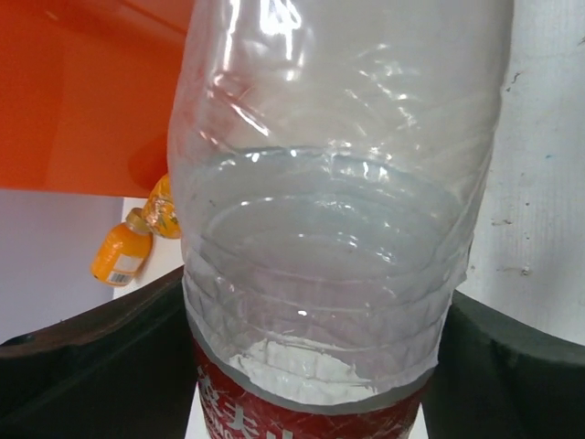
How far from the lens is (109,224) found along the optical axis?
70.9 centimetres

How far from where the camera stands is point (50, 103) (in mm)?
380

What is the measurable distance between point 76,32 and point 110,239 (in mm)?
328

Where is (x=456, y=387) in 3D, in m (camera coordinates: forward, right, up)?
(0.084, 0.036, -0.037)

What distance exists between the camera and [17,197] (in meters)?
0.613

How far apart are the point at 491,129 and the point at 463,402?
0.827 feet

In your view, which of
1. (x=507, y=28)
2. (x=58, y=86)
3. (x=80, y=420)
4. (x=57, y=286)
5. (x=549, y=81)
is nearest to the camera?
(x=80, y=420)

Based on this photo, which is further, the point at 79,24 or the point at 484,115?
the point at 79,24

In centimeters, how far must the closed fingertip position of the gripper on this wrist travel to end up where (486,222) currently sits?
19.1

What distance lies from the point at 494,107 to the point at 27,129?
1.363ft

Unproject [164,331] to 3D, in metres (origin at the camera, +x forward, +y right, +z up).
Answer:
(0.101, -0.032, -0.028)

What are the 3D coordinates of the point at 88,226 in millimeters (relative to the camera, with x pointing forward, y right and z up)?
(684, -341, -12)

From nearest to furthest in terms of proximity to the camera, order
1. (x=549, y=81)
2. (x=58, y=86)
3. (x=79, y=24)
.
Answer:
(x=549, y=81)
(x=79, y=24)
(x=58, y=86)

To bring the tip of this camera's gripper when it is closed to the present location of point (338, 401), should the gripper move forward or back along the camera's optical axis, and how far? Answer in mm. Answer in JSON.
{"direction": "back", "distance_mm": 69}

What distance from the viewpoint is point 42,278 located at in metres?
0.641

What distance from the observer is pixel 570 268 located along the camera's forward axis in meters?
0.241

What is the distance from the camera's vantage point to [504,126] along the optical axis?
27.7 centimetres

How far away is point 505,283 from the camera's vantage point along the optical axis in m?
0.267

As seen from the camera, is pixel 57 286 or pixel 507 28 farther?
pixel 57 286

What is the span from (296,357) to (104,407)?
0.121 feet

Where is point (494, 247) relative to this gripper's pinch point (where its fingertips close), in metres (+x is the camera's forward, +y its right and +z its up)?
(0.126, 0.141, -0.001)

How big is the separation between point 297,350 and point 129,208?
671 millimetres

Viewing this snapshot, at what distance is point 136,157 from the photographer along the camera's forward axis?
48.3 cm

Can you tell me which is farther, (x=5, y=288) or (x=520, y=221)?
(x=5, y=288)

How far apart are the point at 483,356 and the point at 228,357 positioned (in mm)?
52

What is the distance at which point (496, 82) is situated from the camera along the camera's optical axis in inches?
10.98

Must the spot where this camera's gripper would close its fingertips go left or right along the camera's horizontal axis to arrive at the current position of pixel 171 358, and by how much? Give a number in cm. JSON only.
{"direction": "left", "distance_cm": 3.7}
